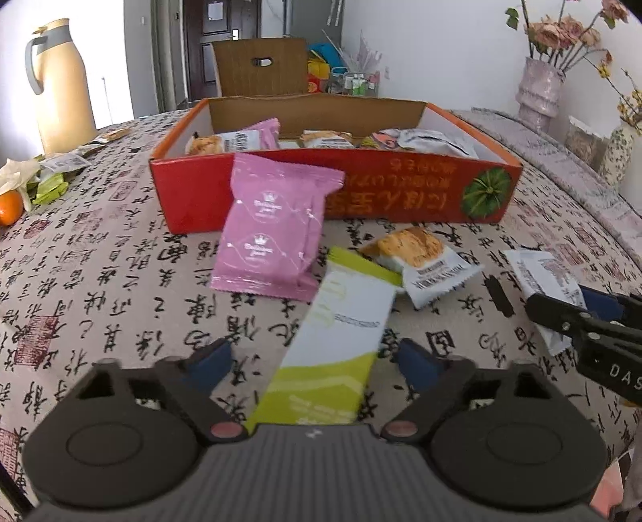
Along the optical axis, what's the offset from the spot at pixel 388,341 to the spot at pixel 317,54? Estimated 202.1 centimeters.
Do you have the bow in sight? nope
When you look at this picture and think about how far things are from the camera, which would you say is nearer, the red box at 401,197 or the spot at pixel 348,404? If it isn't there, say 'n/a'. Pretty sure it's the spot at pixel 348,404.
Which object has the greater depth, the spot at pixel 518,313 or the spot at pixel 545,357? It's the spot at pixel 518,313.
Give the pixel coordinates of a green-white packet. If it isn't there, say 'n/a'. 341,341
